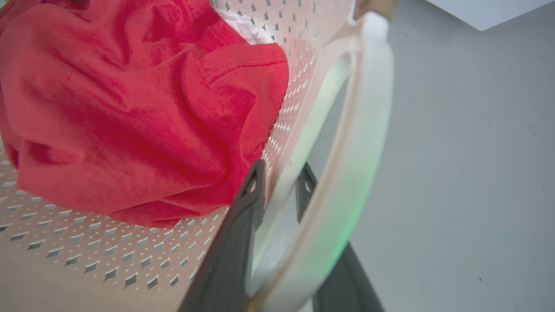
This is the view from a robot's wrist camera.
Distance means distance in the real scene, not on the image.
Measure the straight-line distance from the spot at pixel column 200, row 69 to the spot at pixel column 183, row 28. Round it. Tell me briefly.
=> 5 centimeters or so.
what is the distance from camera to the spot at pixel column 462, row 232 minus the distance to the spot at pixel column 183, row 28
Round it. Tell me briefly.
=> Around 11 centimeters deeper.
what is distance between the spot at pixel column 462, row 232 and the spot at pixel column 178, row 38
Round it. Tell me briefly.
=> Around 45 centimeters.
What's the range from the camera to the spot at pixel column 227, row 89? Round it. Answer in a sentence.
=> Its depth is about 18 centimeters.
Is the spot at pixel column 200, row 69 farther from the camera than the spot at pixel column 415, row 213, or is it the other way around? Answer in a sentence.
=> The spot at pixel column 415, row 213 is further away.
Let me know the depth of the spot at pixel column 178, row 38. Round it. Answer in a sentence.
=> I'd say 20 centimeters.
What's the distance from my viewpoint to the spot at pixel column 159, row 12? Round it. Answer in a sentence.
=> The spot at pixel column 159, row 12 sits about 20 centimeters away.
Give an estimate of the distance between the spot at pixel column 227, row 89 and the spot at pixel column 415, row 213. Round it. Tell me briefly.
=> About 31 centimeters, straight-line.
